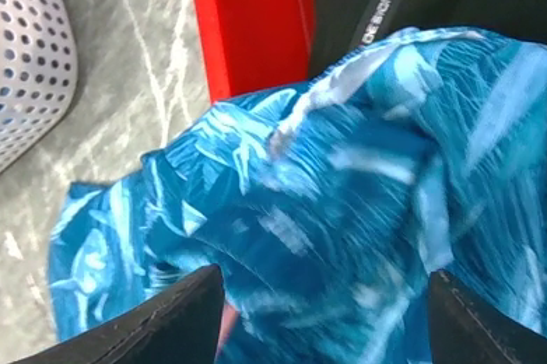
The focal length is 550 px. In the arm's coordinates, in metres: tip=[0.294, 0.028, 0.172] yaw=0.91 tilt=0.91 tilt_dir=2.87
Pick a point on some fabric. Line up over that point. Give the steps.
Fabric: pixel (462, 151)
Going straight down, the gripper lands at: (425, 245)
Offset right in the image ≈ 0.029 m
Offset up in the image ≈ 0.036 m
Image right, in the arm's axes = (cos(yaw), sin(yaw)) = (cos(0.91), sin(0.91)) = (0.614, 0.790)
Image up, in the arm's axes = (-sin(yaw), cos(yaw)) = (-0.790, 0.614)
Move = offset right × image right + offset up × image up = 0.029 × (0.614, 0.790) + 0.036 × (-0.790, 0.614) = (-0.011, 0.045) m
Goal = tip + move = (0.294, 0.028) + (-0.011, 0.045) = (0.283, 0.073) m
Distance to move = √((-0.011)² + 0.045²) = 0.046 m
Lined up to begin with (within 0.02 m)? 0.046 ≥ 0.02, so no
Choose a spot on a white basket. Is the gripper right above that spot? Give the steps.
White basket: pixel (27, 69)
Going straight down, the gripper lands at: (425, 245)
Offset right in the image ≈ -0.270 m
Offset up in the image ≈ 0.099 m
Image right, in the arm's axes = (cos(yaw), sin(yaw)) = (cos(0.91), sin(0.91)) = (0.614, 0.790)
Image up, in the arm's axes = (-sin(yaw), cos(yaw)) = (-0.790, 0.614)
Move = offset right × image right + offset up × image up = -0.270 × (0.614, 0.790) + 0.099 × (-0.790, 0.614) = (-0.244, -0.153) m
Goal = tip + move = (0.294, 0.028) + (-0.244, -0.153) = (0.050, -0.125) m
Distance to move = √((-0.244)² + (-0.153)²) = 0.288 m
Lined up (within 0.02 m)? 0.288 ≥ 0.02, so no
